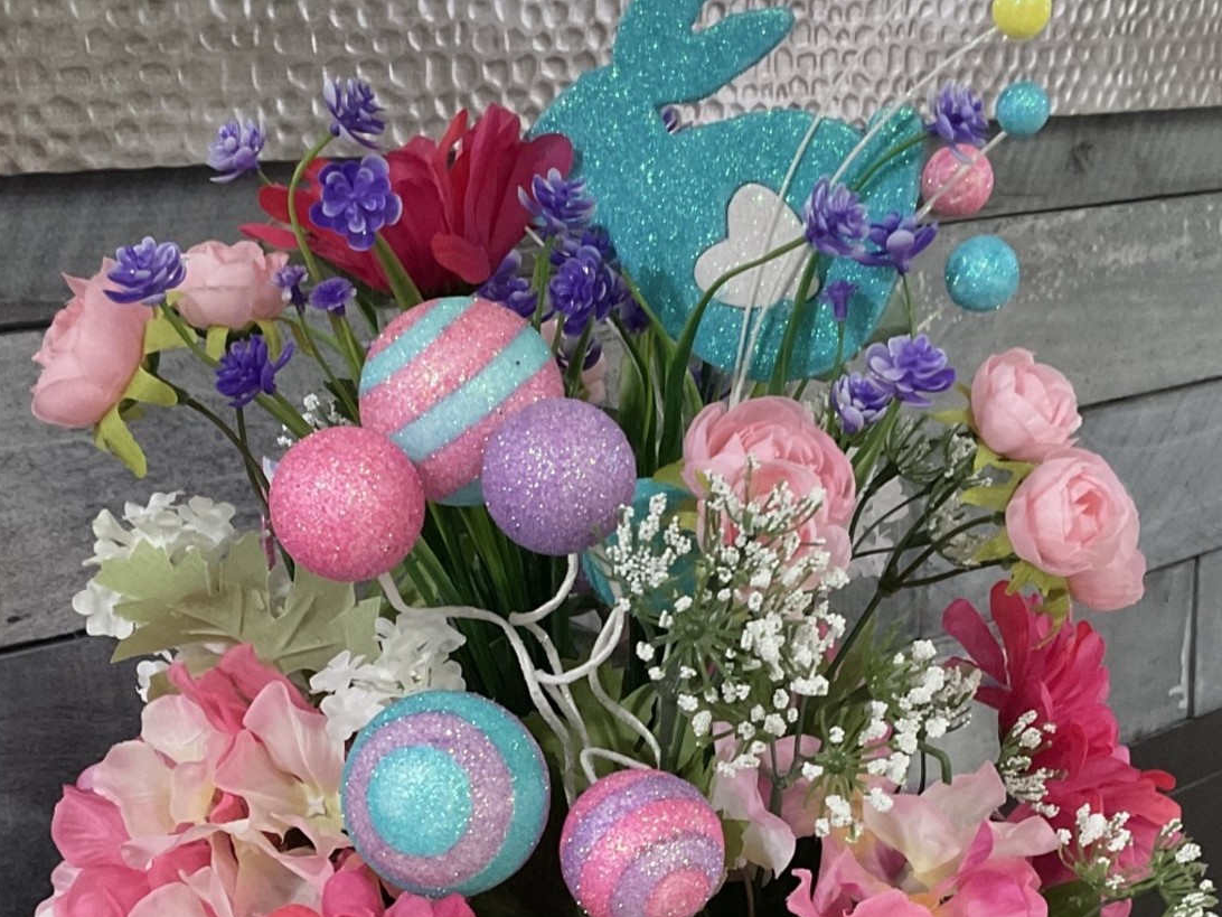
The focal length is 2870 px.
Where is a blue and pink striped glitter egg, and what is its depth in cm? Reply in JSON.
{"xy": [453, 386], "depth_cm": 80.5}
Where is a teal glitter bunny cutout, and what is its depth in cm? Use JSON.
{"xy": [727, 171], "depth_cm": 86.5}
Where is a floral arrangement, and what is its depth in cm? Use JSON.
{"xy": [591, 700], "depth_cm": 88.0}
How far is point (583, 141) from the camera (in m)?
0.875
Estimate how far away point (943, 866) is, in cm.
87.3
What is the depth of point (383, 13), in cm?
114.3
